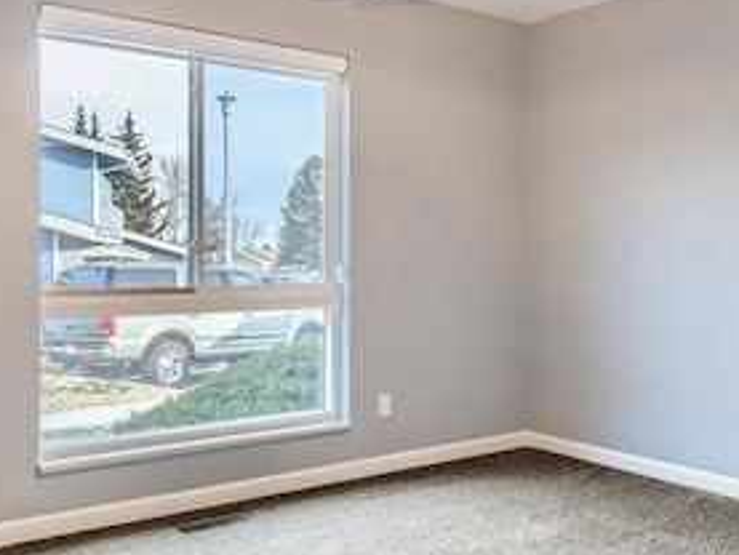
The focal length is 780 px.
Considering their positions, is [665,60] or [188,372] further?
[665,60]

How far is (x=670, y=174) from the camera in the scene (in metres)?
4.01

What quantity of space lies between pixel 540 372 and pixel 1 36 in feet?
10.7

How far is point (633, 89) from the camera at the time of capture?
4140 millimetres

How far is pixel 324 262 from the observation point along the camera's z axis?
3.85 meters

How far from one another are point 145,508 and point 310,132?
193 centimetres

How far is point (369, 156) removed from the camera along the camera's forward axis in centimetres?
393

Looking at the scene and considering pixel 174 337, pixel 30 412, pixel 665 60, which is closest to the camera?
pixel 30 412

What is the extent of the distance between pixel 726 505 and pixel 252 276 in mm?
2346

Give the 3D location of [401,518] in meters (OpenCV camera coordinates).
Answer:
(0.12, 1.02, 3.29)

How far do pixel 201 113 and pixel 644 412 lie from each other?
8.67 feet

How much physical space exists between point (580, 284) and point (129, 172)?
249cm

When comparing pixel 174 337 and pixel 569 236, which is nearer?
pixel 174 337

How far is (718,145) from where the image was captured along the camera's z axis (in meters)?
3.83

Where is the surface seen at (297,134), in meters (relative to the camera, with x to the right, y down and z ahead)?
(-0.37, -0.70, 3.81)

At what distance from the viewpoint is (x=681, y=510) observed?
3.52 m

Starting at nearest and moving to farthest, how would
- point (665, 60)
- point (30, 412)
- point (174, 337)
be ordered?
1. point (30, 412)
2. point (174, 337)
3. point (665, 60)

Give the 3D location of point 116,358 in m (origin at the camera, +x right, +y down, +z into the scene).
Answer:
(-1.09, 0.35, 3.19)

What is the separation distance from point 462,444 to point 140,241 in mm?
2109

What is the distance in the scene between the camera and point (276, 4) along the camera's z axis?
141 inches

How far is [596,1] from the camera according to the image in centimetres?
424

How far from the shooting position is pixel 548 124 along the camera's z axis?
452 centimetres
